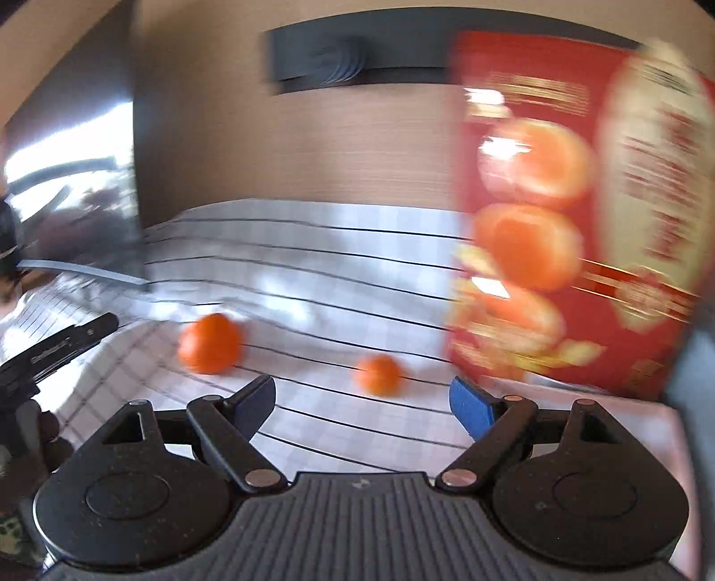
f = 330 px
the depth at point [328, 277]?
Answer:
Somewhere near 38.7 cm.
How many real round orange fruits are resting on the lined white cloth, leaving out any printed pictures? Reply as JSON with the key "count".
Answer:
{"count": 2}
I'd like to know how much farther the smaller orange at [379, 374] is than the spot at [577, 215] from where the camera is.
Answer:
Just about 11.0 cm.
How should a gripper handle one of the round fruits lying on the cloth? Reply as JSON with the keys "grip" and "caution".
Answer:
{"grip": "close gently around the sides", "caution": "avoid squeezing hard, as it may bruise or roll away"}
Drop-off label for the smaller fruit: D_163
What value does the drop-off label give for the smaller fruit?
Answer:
The drop-off label for the smaller fruit gives D_163.
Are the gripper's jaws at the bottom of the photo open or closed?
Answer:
Open
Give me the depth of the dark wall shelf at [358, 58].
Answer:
Somewhere near 26.4 cm.
